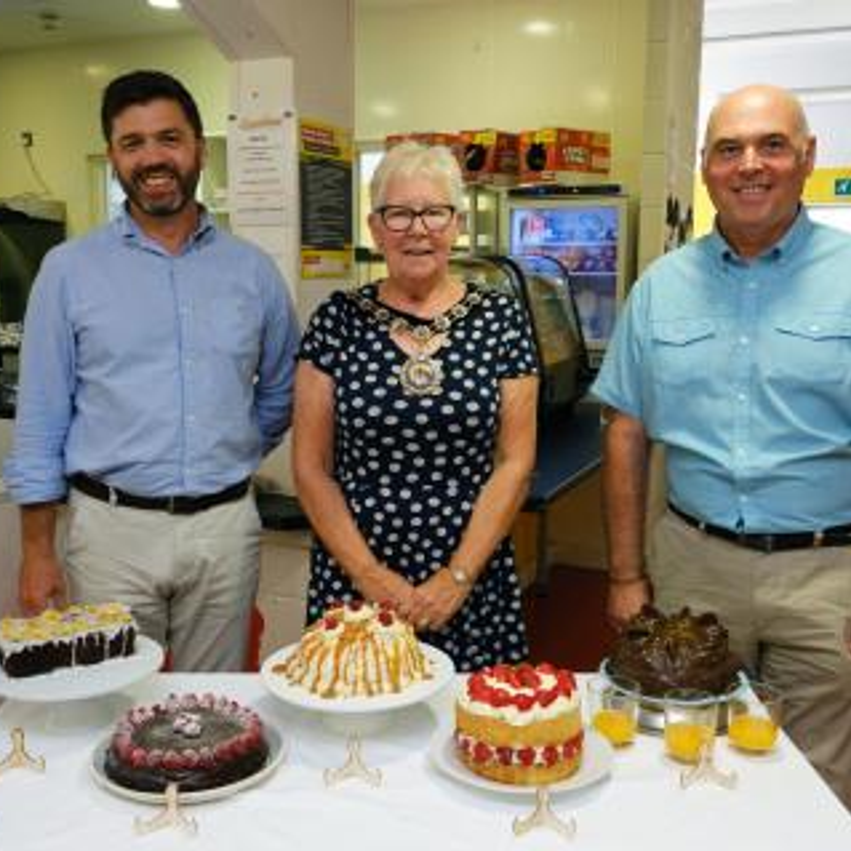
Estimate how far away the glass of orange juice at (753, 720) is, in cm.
163.1
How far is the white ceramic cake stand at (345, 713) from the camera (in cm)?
164.2
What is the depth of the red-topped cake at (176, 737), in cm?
149.8
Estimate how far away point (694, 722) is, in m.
1.619
